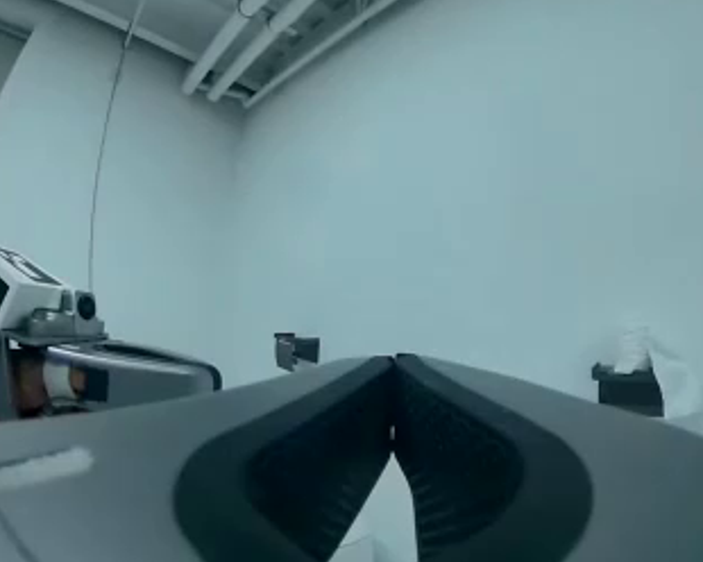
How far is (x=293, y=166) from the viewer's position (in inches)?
68.06

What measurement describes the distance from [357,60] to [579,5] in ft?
3.462

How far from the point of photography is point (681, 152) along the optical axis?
50.6cm

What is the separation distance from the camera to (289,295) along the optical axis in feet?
5.264

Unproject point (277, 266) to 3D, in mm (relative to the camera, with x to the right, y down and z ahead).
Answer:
(-366, -67, 1717)

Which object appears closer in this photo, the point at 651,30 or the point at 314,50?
the point at 651,30

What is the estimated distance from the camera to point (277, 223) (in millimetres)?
1778

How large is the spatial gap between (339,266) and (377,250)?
0.703ft

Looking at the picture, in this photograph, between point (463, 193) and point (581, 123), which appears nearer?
point (581, 123)

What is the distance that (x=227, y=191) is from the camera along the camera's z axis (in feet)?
7.688

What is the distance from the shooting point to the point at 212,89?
2035 mm

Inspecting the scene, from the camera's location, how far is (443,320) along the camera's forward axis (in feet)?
3.192

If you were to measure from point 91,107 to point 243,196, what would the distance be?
45.62 inches

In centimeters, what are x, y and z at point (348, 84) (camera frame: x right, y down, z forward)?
(-3.6, -92.3, 145.6)

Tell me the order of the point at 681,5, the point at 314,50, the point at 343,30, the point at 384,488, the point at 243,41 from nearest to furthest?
the point at 681,5
the point at 384,488
the point at 343,30
the point at 314,50
the point at 243,41

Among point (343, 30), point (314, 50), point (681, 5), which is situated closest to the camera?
point (681, 5)

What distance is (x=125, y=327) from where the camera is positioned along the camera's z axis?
76.13 inches

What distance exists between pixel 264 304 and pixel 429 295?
102.7 cm

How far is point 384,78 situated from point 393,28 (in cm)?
28.0

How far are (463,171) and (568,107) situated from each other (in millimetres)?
353

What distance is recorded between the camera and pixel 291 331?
156.6cm

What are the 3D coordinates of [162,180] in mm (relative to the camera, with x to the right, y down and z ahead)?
(-1254, -606, 2072)
